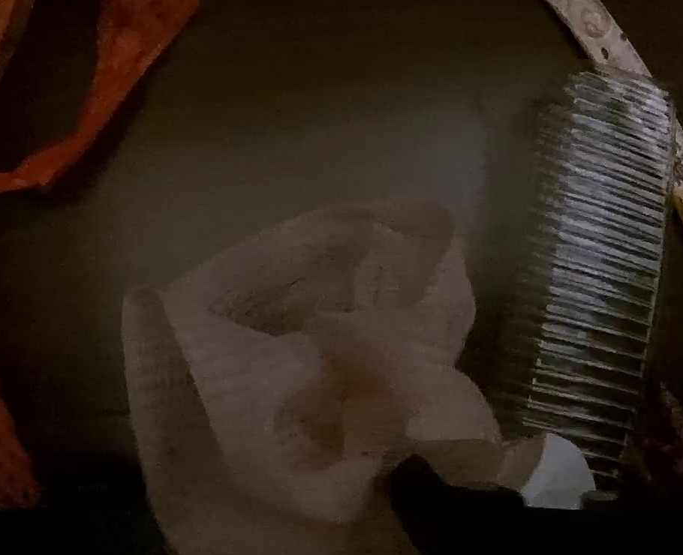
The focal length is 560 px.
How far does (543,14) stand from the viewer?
207mm

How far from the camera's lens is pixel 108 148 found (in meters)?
0.183

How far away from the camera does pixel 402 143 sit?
0.644 ft

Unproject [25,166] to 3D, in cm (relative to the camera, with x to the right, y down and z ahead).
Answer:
(-11.3, -4.3, 17.6)

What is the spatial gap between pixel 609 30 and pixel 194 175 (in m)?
0.186

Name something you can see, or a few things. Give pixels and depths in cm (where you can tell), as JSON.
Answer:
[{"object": "dark table", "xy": [332, 74], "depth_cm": 19.4}, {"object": "crumpled pinkish paper towel", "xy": [301, 367]}, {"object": "ribbed clear plastic cup", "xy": [594, 269]}]

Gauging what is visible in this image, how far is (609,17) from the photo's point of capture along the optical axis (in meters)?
0.207

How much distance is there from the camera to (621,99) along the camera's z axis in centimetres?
19.4

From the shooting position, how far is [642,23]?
0.216m

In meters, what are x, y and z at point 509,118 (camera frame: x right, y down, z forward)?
(0.065, -0.062, 0.202)

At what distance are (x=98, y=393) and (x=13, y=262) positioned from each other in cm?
5.8

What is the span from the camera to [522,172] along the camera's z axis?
0.200m

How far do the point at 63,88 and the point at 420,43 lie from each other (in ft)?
0.440

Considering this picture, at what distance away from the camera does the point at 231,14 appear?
0.191 metres

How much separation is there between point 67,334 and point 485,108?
6.85 inches
